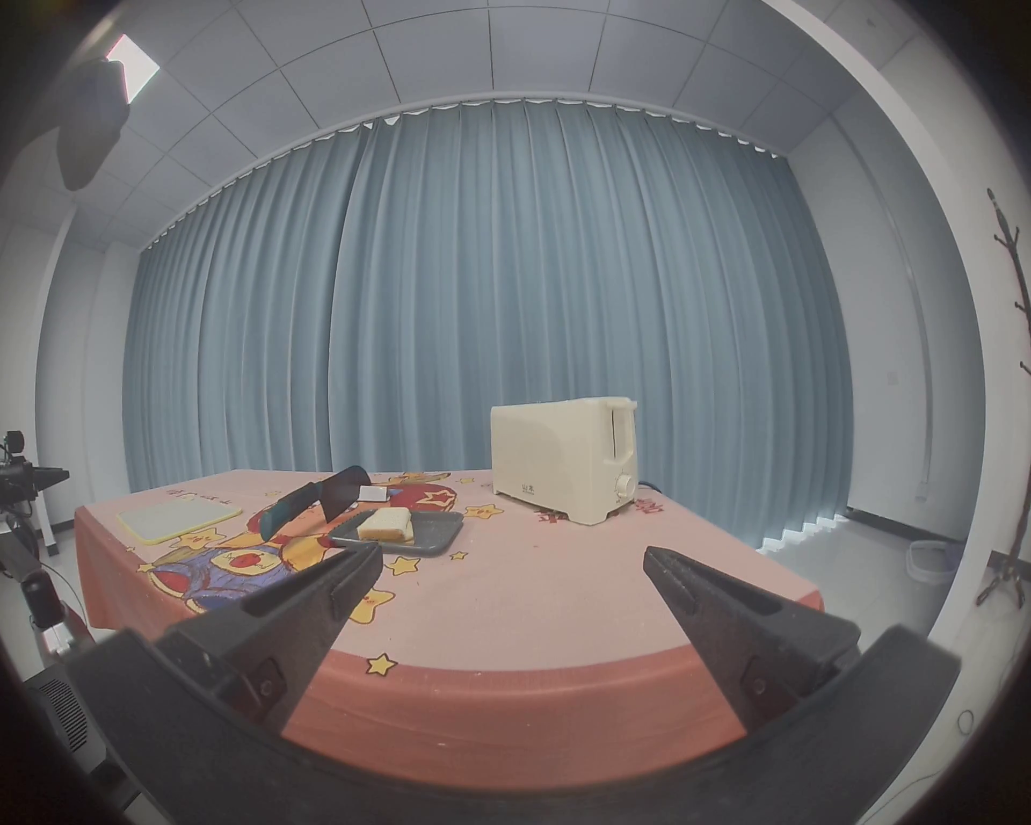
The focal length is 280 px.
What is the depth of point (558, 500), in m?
0.36
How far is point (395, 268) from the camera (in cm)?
119.7
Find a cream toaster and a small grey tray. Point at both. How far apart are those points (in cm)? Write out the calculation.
Cream toaster: at (567, 456), depth ≈ 35.0 cm
Small grey tray: at (435, 531), depth ≈ 32.7 cm
Offset in the image plane ≈ 19.0 cm
Depth offset = 35.0 − 32.7 = 2.3 cm
Straight-line distance = √(offset in the image plane² + depth offset²) = √(19.0² + 2.3²) = 19.1 cm
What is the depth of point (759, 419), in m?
1.17
